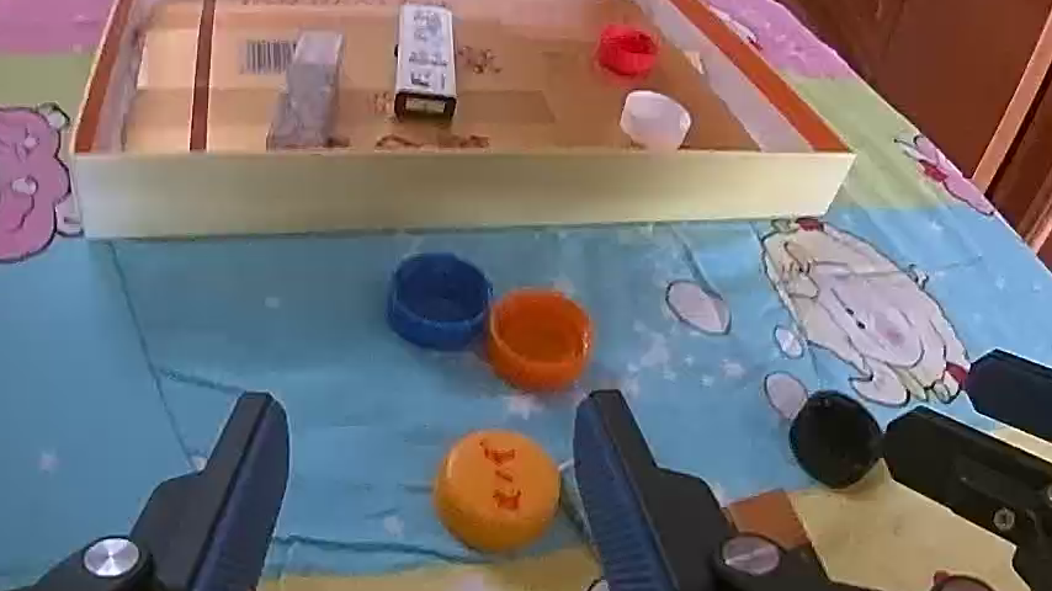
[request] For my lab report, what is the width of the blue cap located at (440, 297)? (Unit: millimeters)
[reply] roughly 30 millimeters
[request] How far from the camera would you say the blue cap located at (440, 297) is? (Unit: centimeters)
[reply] It's about 22.2 centimeters away.
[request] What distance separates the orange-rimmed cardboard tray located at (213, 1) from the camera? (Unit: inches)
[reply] I'd say 14.3 inches.
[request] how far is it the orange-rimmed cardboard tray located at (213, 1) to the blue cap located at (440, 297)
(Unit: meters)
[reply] Approximately 0.224 meters.
